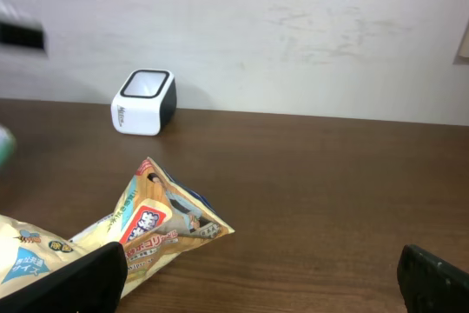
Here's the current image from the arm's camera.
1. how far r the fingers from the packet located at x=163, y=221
16.4 centimetres
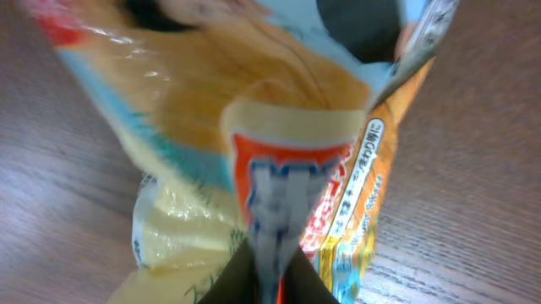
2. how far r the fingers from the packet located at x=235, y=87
7.3 centimetres
